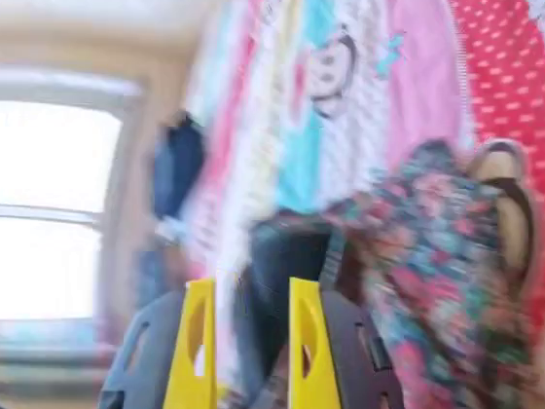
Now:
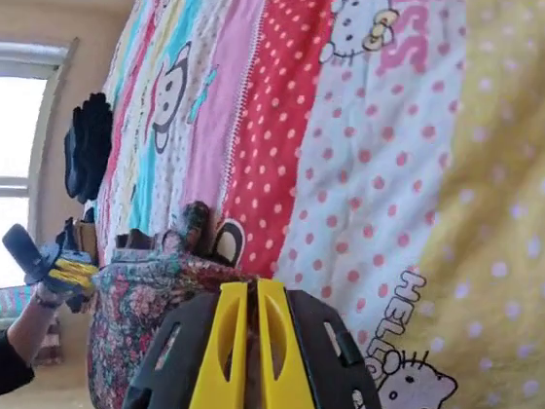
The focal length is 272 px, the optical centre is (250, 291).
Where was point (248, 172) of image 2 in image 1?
[504, 98]
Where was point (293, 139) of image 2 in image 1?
out of view
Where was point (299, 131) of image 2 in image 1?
out of view
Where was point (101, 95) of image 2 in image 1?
[187, 116]
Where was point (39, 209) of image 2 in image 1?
[113, 242]
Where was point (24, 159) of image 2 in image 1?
[99, 194]
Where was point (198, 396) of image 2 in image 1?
moved
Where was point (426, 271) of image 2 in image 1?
out of view
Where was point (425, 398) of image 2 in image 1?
out of view
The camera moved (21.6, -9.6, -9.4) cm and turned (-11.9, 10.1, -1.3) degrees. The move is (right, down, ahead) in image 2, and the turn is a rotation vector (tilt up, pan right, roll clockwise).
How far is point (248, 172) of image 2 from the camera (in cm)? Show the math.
Match in image 1: (504, 98)
Lens distortion: too large to triangulate
Estimated depth: about 23.6 cm
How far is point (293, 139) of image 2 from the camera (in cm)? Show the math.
Match in image 1: out of view, so can't triangulate
Estimated depth: about 18.9 cm
